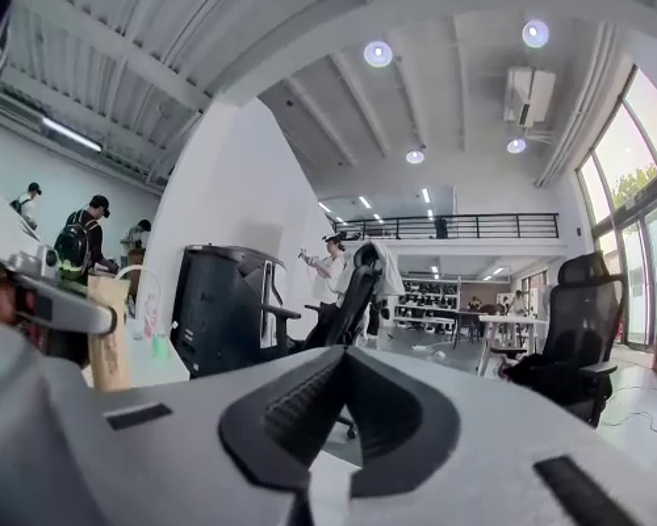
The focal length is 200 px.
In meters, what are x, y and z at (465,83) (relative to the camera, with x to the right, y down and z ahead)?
(3.036, -4.044, 2.824)

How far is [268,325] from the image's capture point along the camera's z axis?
4.575ft

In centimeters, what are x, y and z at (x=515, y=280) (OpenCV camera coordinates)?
(577.0, 64.6, 463.8)

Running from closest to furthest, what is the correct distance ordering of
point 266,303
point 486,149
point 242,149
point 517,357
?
point 517,357
point 266,303
point 242,149
point 486,149

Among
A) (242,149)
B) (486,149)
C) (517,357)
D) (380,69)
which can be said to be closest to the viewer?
(517,357)

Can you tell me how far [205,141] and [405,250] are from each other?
5.46 metres

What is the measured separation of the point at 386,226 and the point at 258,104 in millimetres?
5205

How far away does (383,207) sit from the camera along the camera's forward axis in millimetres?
7149

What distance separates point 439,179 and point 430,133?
1.57 meters

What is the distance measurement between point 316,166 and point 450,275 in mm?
6287

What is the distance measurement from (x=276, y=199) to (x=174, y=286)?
7.383ft

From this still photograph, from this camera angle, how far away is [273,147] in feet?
9.90

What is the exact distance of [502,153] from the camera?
4152 millimetres

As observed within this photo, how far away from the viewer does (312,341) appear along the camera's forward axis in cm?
108.7

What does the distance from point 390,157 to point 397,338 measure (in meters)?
5.82

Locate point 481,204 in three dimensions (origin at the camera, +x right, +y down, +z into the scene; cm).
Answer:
(451.3, -169.6, 472.4)

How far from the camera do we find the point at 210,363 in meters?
1.07

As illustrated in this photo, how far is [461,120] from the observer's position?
387.3 cm

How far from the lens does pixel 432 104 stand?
12.567ft

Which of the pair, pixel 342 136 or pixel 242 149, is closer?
pixel 242 149

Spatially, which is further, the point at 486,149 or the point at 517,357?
the point at 486,149

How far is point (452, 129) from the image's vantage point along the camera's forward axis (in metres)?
4.32

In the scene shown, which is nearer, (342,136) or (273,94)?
(273,94)
